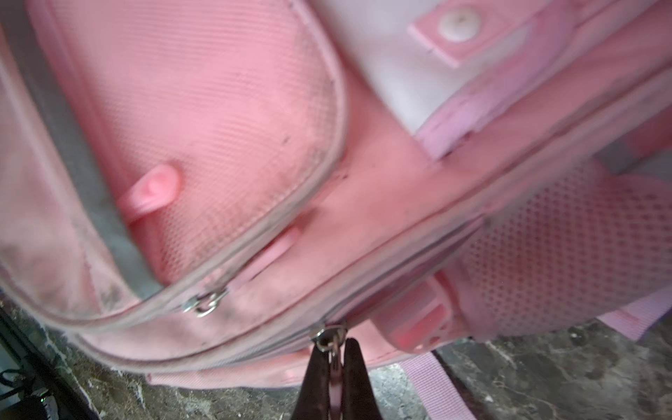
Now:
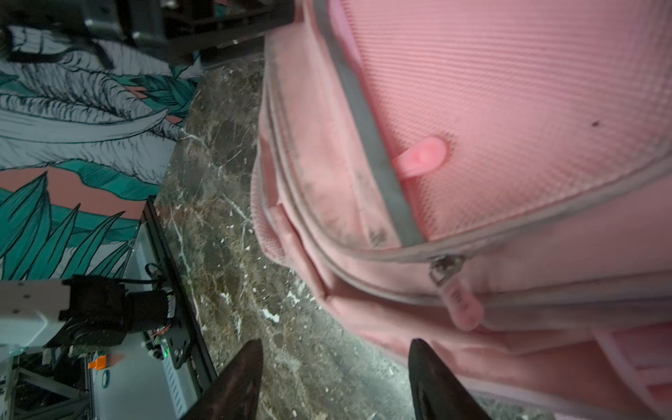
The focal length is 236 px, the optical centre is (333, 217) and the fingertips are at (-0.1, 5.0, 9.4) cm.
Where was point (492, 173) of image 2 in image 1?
[221, 195]
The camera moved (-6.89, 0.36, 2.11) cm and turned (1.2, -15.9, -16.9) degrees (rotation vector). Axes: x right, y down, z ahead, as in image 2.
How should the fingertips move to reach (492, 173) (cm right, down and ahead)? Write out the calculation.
Same point in image 1: (221, 195)
Lens distortion: small
With the camera's turn undone = (221, 195) rotated by (-1.2, 15.9, 16.9) degrees = (302, 182)
Parallax in x = 302 - 492 = -190 px
Pixels from centre = 302 - 333 = -31 px
Depth = (focal length × move right - pixels from centre × move ahead) / parallax = (236 × (-6.89) - (-31) × 2.11) / (-190) = (-1626.04 - (-65.41)) / (-190) = -1560.63 / (-190) = 8.2 cm
Right of the camera = (x - centre x) × depth / focal length = (492 - 333) × 8.2 / 236 = 5.5 cm
Down from the camera = (y - centre y) × depth / focal length = (173 - 217) × 8.2 / 236 = -1.5 cm
Offset = (right, down, depth) - fingertips = (5.5, -1.5, 8.2) - (-0.1, 5.0, 9.4) = (5.6, -6.5, -1.2) cm
If I closed now, would that point be between the fingertips? no
